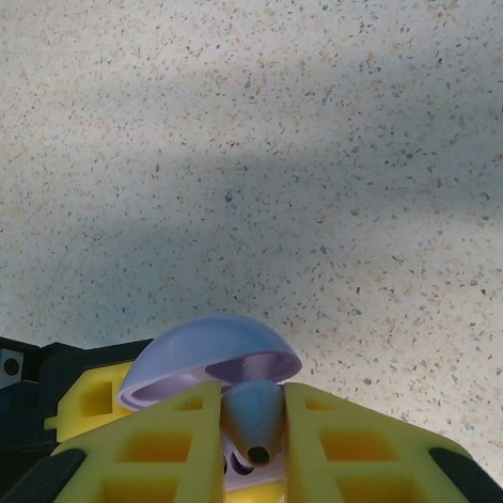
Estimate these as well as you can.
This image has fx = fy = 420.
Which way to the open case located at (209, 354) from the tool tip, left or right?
Left.
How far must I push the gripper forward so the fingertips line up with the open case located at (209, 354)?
0.7 cm.
